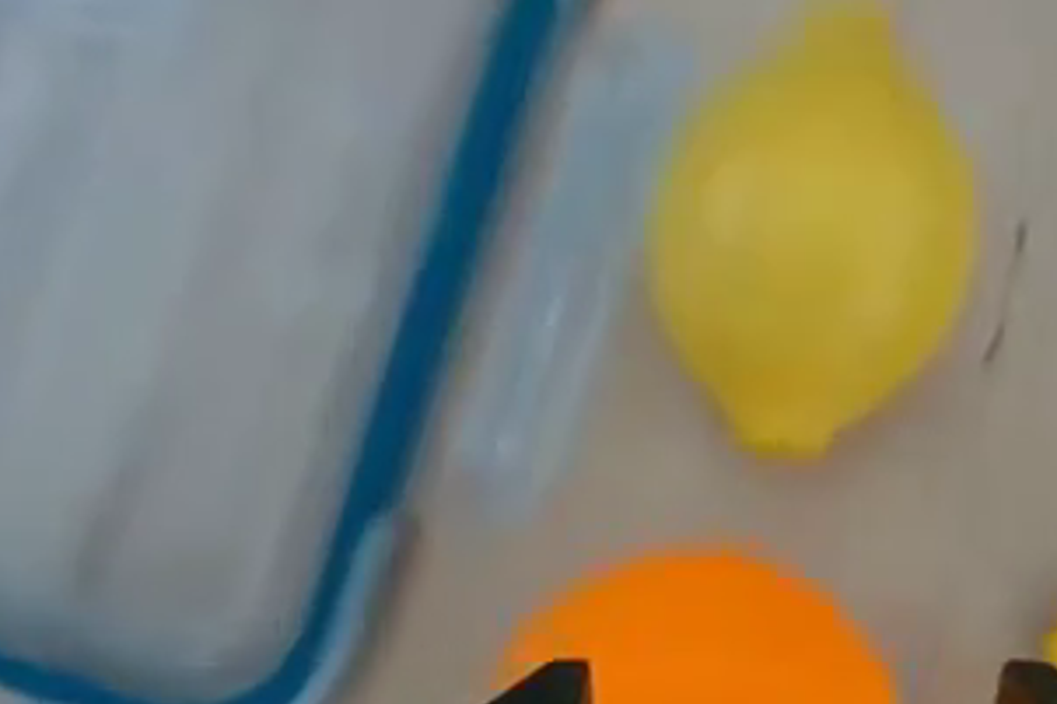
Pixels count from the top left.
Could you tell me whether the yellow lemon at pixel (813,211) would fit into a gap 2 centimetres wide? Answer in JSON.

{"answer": false}

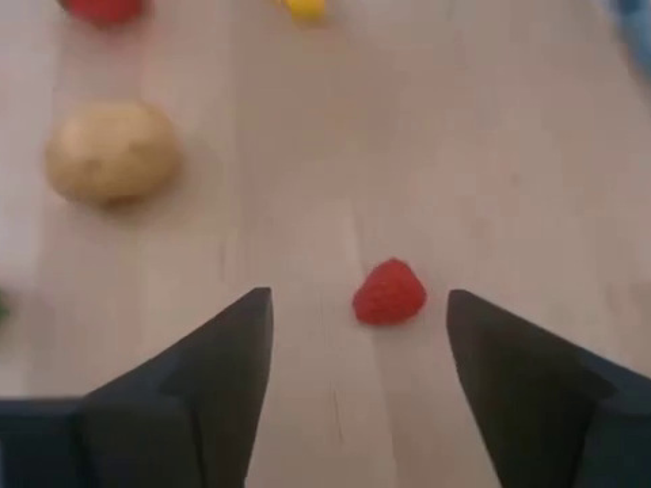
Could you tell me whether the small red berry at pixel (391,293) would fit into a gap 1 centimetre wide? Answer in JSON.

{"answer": false}

